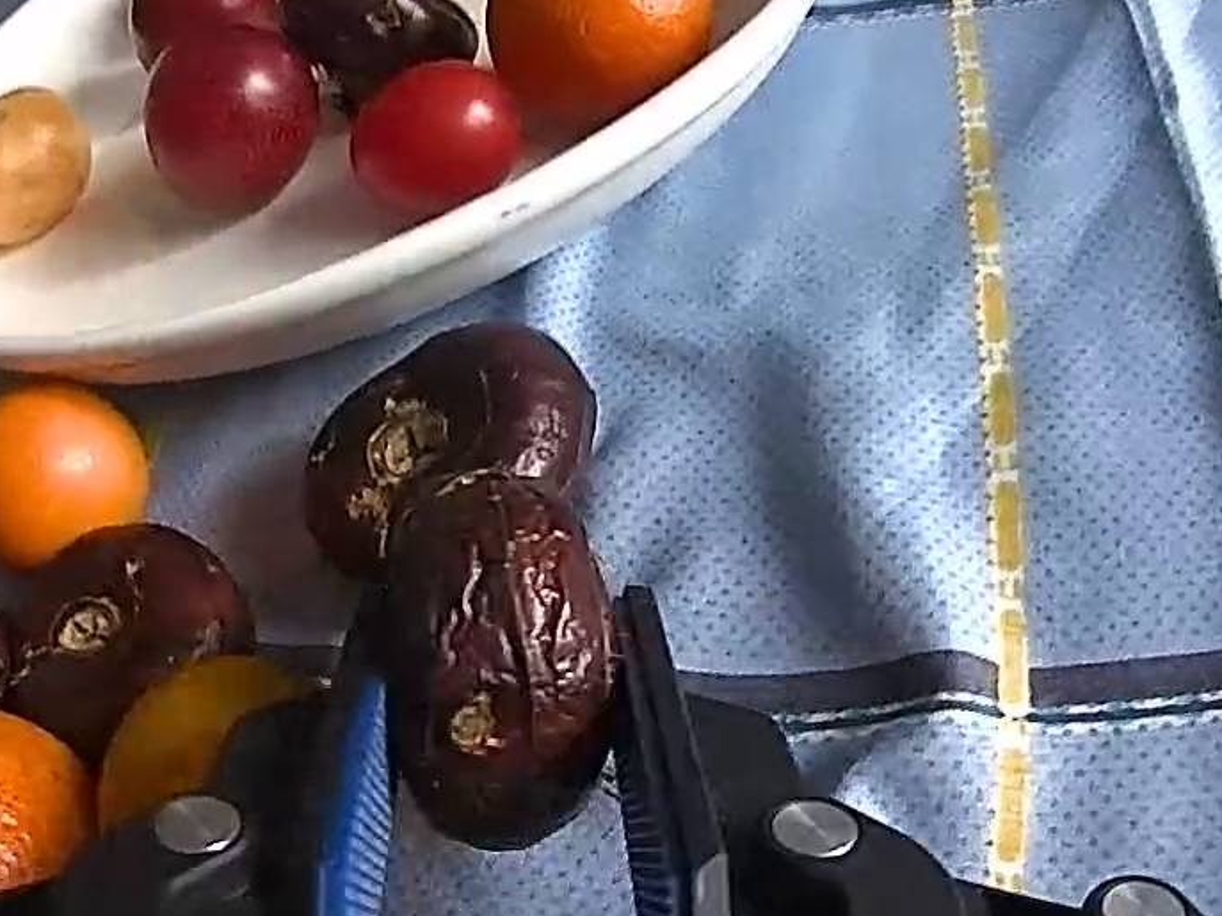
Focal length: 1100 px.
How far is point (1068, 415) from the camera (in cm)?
14.7
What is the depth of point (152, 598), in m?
0.155
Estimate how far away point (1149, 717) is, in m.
0.114
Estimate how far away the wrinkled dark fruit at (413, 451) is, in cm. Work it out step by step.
Actual span ~ 4.6 cm
Endpoints: (306, 498), (583, 377)
Apparent span = sqrt((583 - 306)**2 + (498 - 377)**2) = 302 px
Depth = focal length * actual span / apparent span = 1100 * 4.6 / 302 = 16.8 cm
